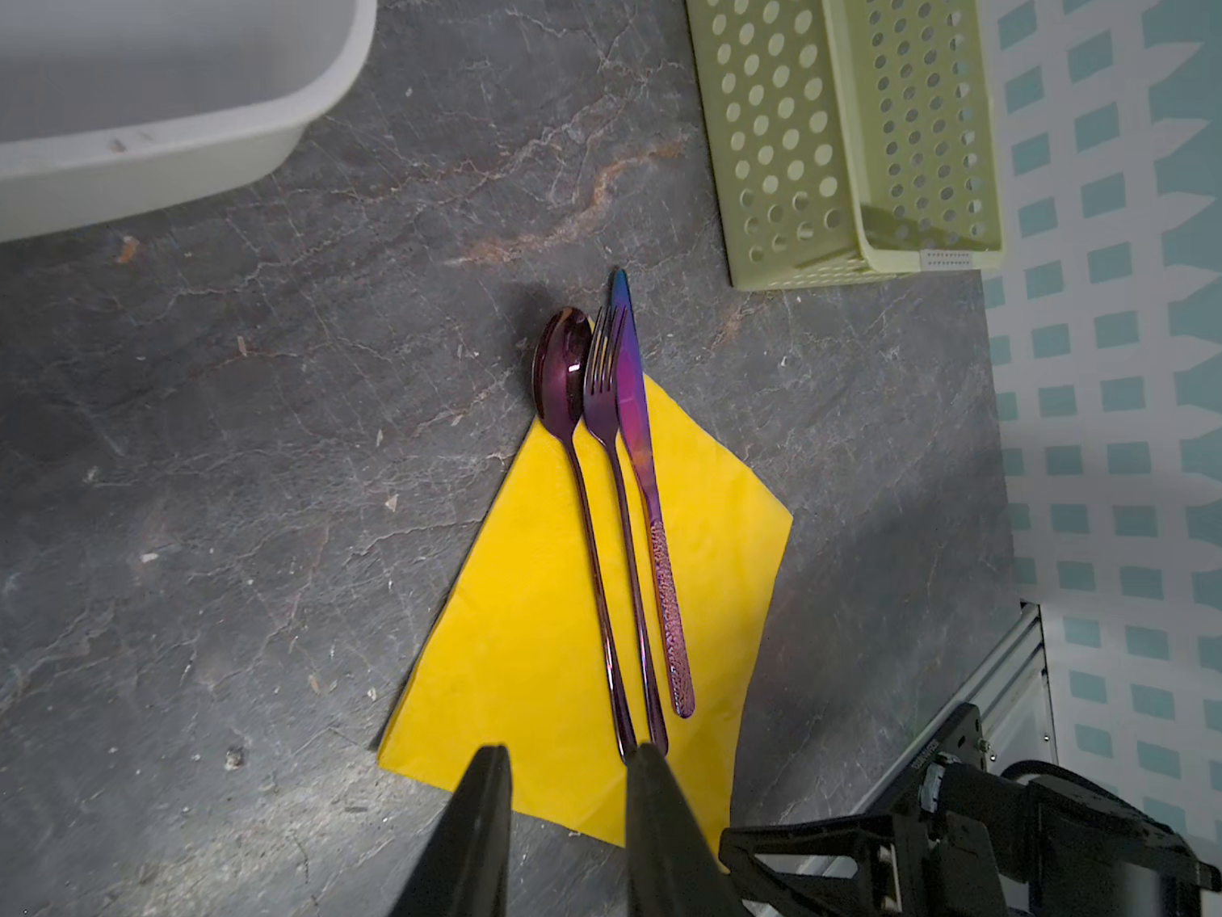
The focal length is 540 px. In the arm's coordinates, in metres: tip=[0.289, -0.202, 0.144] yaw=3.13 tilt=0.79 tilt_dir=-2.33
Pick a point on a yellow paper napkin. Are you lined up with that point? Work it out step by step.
Yellow paper napkin: pixel (510, 671)
Spot straight below the gripper: (358, 639)
Gap right in the image ≈ 0.063 m
Gap up in the image ≈ -0.020 m
Image right, in the arm's axes = (cos(yaw), sin(yaw)) = (cos(3.13), sin(3.13)) = (-1.000, 0.012)
Image up, in the arm's axes = (-sin(yaw), cos(yaw)) = (-0.012, -1.000)
Move = gap right · image right + gap up · image up = 0.063 · (-1.000, 0.012) + (-0.020) · (-0.012, -1.000) = (-0.063, 0.021) m
Goal = tip + move = (0.289, -0.202) + (-0.063, 0.021) = (0.226, -0.181) m
Distance to move = √((-0.063)² + 0.021²) = 0.066 m
Lined up (within 0.02 m)? 0.066 ≥ 0.02, so no
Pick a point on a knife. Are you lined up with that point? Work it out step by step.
Knife: pixel (628, 368)
Spot straight below the gripper: (358, 639)
Gap right in the image ≈ 0.129 m
Gap up in the image ≈ 0.112 m
Image right, in the arm's axes = (cos(yaw), sin(yaw)) = (cos(3.13), sin(3.13)) = (-1.000, 0.012)
Image up, in the arm's axes = (-sin(yaw), cos(yaw)) = (-0.012, -1.000)
Move = gap right · image right + gap up · image up = 0.129 · (-1.000, 0.012) + 0.112 · (-0.012, -1.000) = (-0.130, -0.110) m
Goal = tip + move = (0.289, -0.202) + (-0.130, -0.110) = (0.159, -0.312) m
Distance to move = √((-0.130)² + (-0.110)²) = 0.170 m
Lined up (within 0.02 m)? 0.170 ≥ 0.02, so no
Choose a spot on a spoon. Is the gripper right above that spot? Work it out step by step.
Spoon: pixel (569, 334)
Spot straight below the gripper: (358, 639)
Gap right in the image ≈ 0.077 m
Gap up in the image ≈ 0.115 m
Image right, in the arm's axes = (cos(yaw), sin(yaw)) = (cos(3.13), sin(3.13)) = (-1.000, 0.012)
Image up, in the arm's axes = (-sin(yaw), cos(yaw)) = (-0.012, -1.000)
Move = gap right · image right + gap up · image up = 0.077 · (-1.000, 0.012) + 0.115 · (-0.012, -1.000) = (-0.078, -0.114) m
Goal = tip + move = (0.289, -0.202) + (-0.078, -0.114) = (0.211, -0.316) m
Distance to move = √((-0.078)² + (-0.114)²) = 0.138 m
Lined up (within 0.02 m)? 0.138 ≥ 0.02, so no
